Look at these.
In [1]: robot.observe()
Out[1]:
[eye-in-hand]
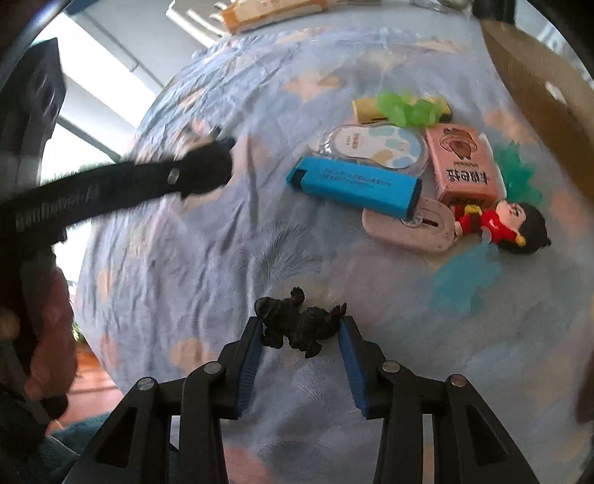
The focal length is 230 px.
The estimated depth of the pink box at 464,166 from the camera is 10.7 centimeters.
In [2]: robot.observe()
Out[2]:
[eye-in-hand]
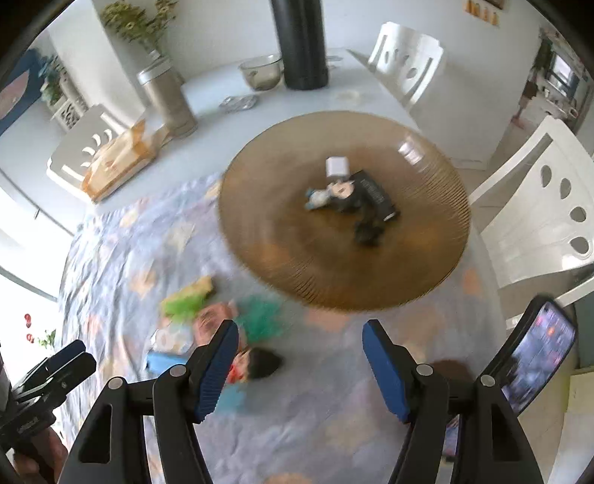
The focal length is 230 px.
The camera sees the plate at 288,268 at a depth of 23.9 centimeters.
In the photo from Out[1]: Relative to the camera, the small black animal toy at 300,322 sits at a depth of 11.4 centimeters.
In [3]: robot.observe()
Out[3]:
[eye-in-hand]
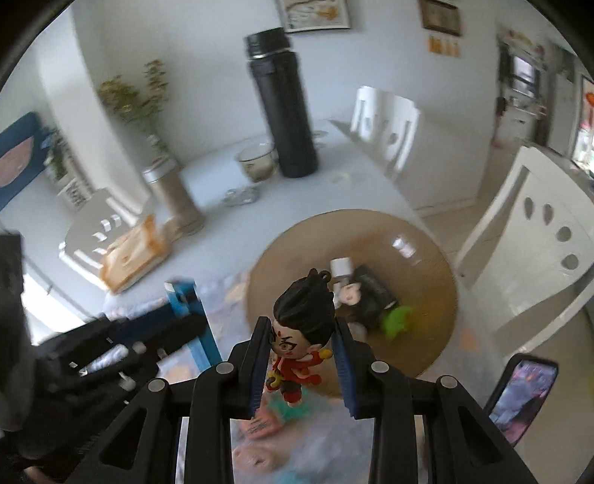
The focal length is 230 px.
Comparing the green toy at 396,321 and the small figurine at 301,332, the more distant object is the green toy.
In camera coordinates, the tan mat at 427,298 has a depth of 26.6 centimeters.
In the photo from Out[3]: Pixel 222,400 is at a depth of 5.8 centimeters.
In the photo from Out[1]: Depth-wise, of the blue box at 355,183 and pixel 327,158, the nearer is the blue box at 355,183.
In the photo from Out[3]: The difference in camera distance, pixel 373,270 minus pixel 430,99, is -51.5 centimeters.
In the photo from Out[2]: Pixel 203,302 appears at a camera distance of 24.0 centimeters.
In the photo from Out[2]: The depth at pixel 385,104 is 42.1 centimeters.
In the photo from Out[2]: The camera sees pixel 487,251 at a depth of 24.1 centimeters.
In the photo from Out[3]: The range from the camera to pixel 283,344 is 9.9 centimeters.
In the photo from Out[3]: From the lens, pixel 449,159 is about 112.1 centimeters away.
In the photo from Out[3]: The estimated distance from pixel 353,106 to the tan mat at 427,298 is 91.7 centimeters.
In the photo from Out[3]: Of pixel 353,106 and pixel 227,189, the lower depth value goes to pixel 227,189.
